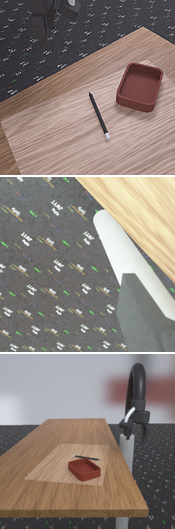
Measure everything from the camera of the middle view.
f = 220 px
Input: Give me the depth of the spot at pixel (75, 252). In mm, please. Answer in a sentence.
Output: The distance from the camera to the spot at pixel (75, 252) is 1083 millimetres.
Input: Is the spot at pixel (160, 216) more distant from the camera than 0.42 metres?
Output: No.
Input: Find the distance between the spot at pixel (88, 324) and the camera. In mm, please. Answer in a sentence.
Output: Seen from the camera, the spot at pixel (88, 324) lies at a depth of 1322 millimetres.
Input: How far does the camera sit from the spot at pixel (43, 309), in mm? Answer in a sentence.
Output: The camera is separated from the spot at pixel (43, 309) by 1234 millimetres.
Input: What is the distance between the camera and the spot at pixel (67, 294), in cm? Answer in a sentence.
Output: Measured from the camera, the spot at pixel (67, 294) is 120.0 centimetres away.
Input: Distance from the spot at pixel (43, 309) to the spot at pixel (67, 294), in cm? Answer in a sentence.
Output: The 3D distance between the spot at pixel (67, 294) and the spot at pixel (43, 309) comes to 16.7 centimetres.
